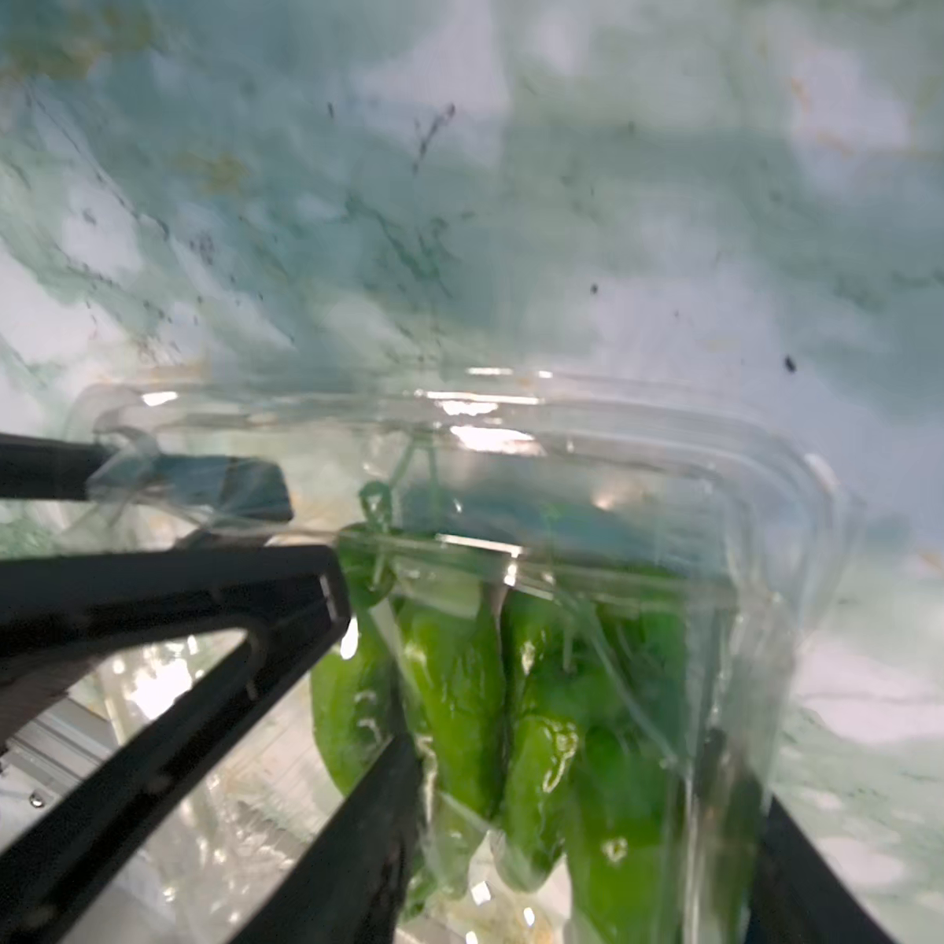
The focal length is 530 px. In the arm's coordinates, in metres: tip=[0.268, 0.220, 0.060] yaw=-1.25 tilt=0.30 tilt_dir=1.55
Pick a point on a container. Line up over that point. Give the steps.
Container: pixel (590, 545)
Spot straight below the gripper: (594, 604)
Error right in the picture ~ -0.001 m
Error up in the picture ~ 0.018 m
Picture right, in the arm's axes = (cos(yaw), sin(yaw)) = (cos(-1.25), sin(-1.25)) = (0.315, -0.949)
Picture up, in the arm's axes = (-sin(yaw), cos(yaw)) = (0.949, 0.315)
Move = error right * picture right + error up * picture up = -0.001 * (0.315, -0.949) + 0.018 * (0.949, 0.315) = (0.017, 0.007) m
Goal = tip + move = (0.268, 0.220) + (0.017, 0.007) = (0.285, 0.227) m
Distance to move = sqrt(0.017**2 + 0.007**2) = 0.018 m
Lined up already (within 0.02 m)? 0.018 < 0.02, so yes
